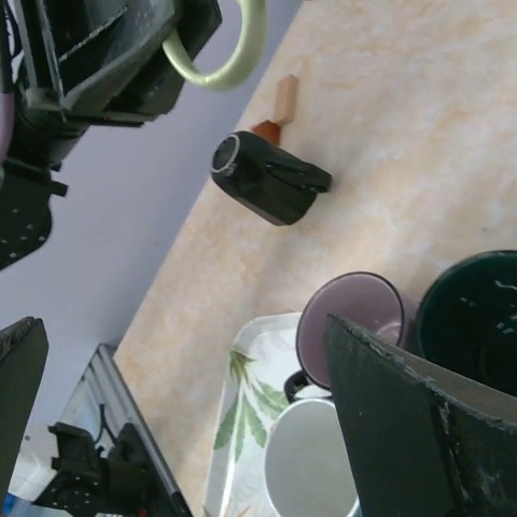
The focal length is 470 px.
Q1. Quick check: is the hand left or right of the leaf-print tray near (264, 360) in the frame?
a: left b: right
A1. a

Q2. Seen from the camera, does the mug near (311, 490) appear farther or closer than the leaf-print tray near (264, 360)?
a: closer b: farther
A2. a

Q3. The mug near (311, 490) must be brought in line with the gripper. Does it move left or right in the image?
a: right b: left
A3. b

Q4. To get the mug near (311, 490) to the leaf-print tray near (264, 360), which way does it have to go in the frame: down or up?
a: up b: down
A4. a

